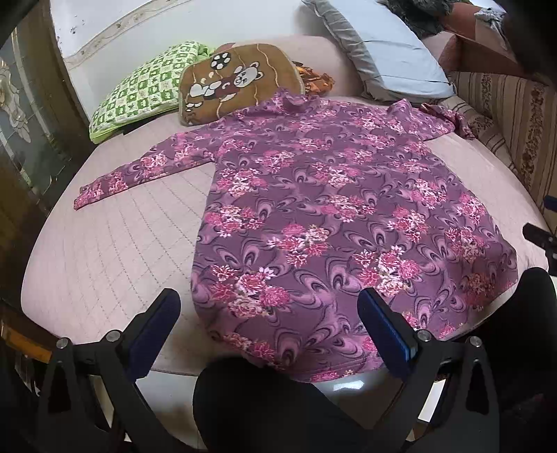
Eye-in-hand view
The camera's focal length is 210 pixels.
distance pixel (139, 322) to pixel (369, 240) (m) = 0.226
distance from pixel (196, 154) to pixel (407, 117) (m) = 0.485
pixel (341, 92) camera range (m) = 0.532
pixel (139, 322) depth value (m) = 0.072
range to pixel (196, 154) (m) = 0.375
depth at pixel (184, 376) (m) = 0.160
camera depth of pixel (407, 117) (m) = 0.378
